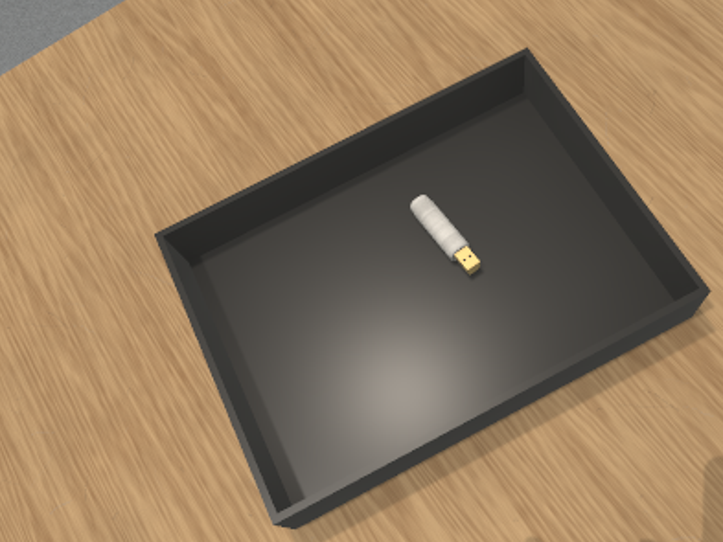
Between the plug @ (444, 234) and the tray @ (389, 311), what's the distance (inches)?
2.0 in
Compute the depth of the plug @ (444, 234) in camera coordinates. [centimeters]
35.2 cm
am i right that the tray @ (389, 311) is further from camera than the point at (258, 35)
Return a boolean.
false
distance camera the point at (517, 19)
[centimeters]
42.1 cm
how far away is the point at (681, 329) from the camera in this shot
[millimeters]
319 mm
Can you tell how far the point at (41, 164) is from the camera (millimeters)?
446 mm
